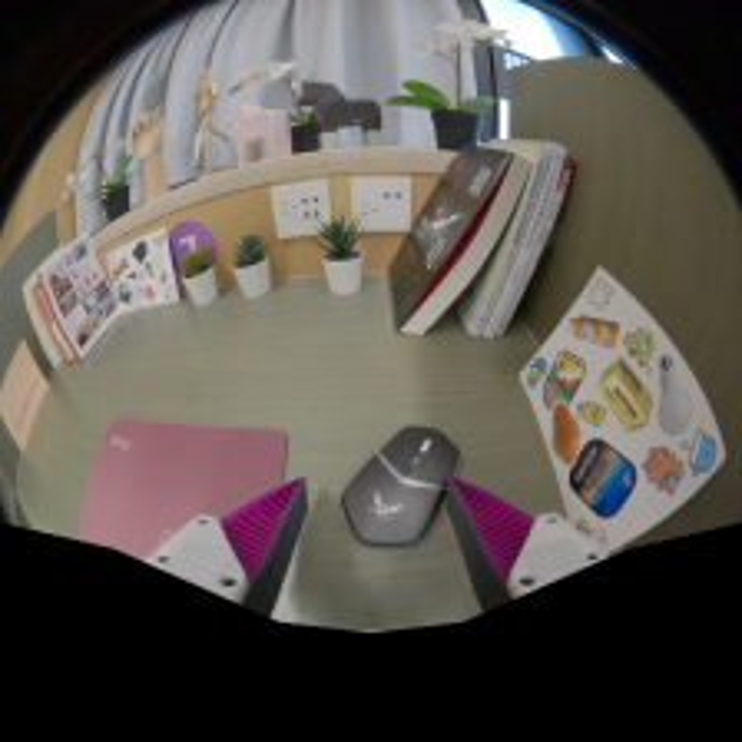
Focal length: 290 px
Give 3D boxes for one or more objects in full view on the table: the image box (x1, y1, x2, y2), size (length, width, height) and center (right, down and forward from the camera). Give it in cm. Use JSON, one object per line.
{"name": "black computer mouse", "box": [341, 427, 460, 547], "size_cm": [9.4, 5.9, 3.2], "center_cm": [2.4, 8.5, 19.4]}

